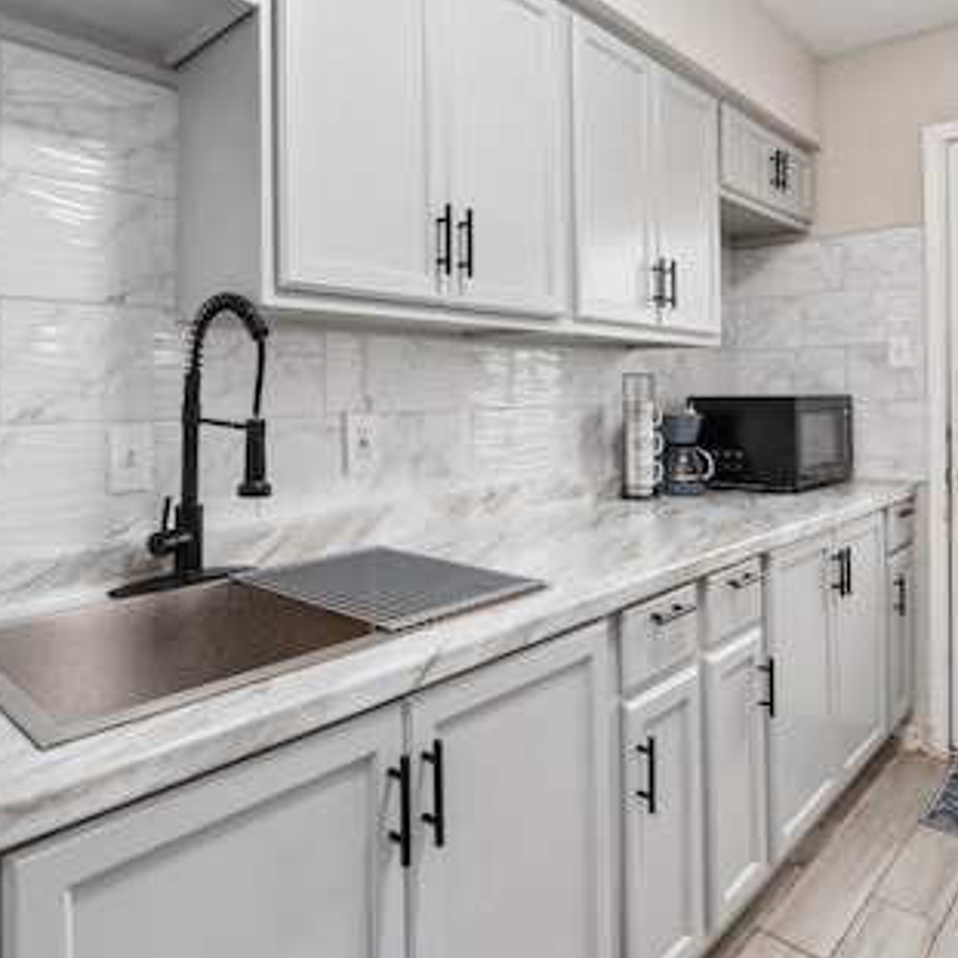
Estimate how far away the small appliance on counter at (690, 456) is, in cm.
258.6
